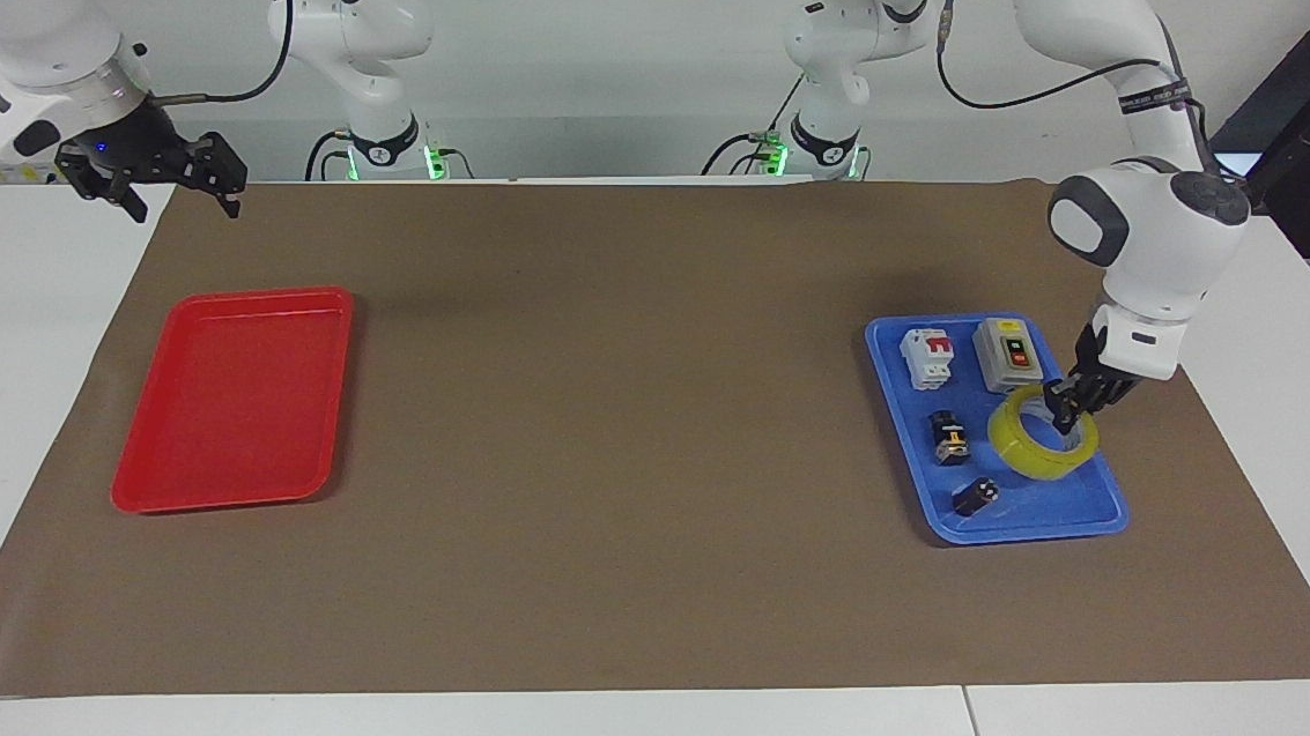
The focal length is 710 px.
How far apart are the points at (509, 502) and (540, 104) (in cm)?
124.3
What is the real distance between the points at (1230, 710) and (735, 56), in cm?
151.4
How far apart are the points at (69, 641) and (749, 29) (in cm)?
169.1
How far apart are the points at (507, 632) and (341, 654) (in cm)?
18.4
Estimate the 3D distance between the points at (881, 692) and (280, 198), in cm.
114.3
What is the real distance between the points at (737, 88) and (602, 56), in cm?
36.5
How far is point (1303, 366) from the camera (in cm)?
105.9
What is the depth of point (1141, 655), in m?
0.815
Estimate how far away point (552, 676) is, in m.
0.787
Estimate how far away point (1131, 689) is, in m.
0.795
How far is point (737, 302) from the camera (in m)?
1.100
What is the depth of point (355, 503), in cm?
89.9
